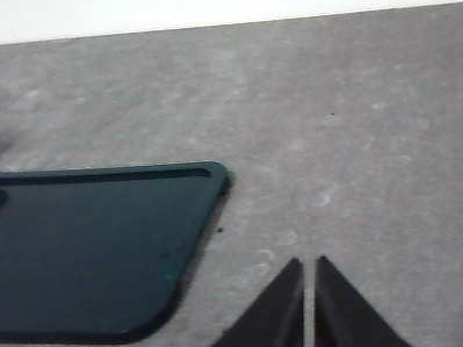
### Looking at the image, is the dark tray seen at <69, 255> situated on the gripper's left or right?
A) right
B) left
B) left

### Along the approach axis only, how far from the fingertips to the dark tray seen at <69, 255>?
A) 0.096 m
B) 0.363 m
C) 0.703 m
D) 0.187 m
D) 0.187 m

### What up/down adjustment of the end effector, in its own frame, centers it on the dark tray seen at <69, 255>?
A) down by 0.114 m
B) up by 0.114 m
A) down by 0.114 m

